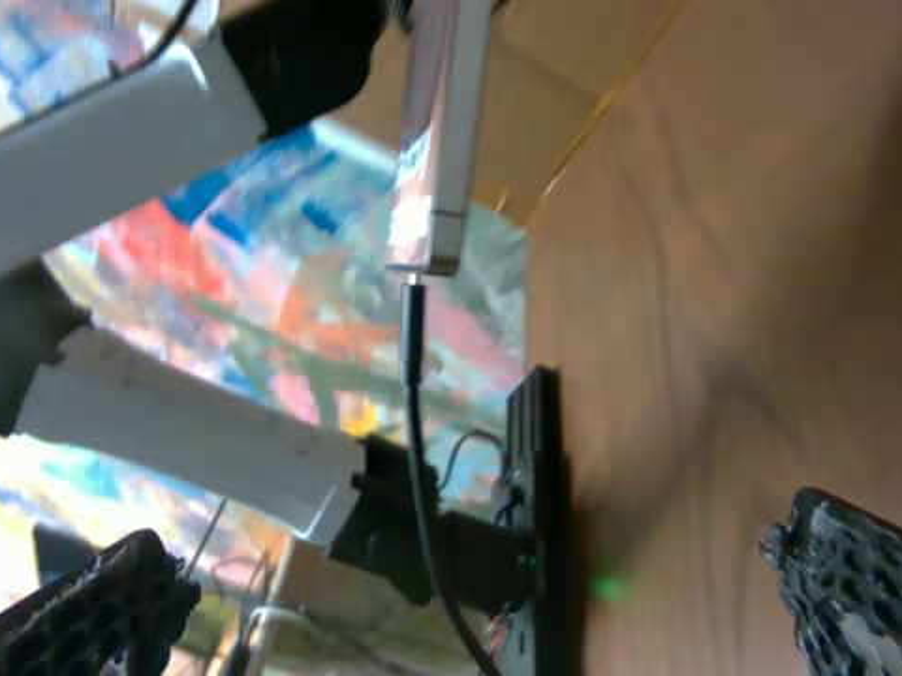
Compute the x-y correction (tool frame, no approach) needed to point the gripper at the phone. left 0.1 in, up 3.0 in
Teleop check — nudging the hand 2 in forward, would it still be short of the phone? yep
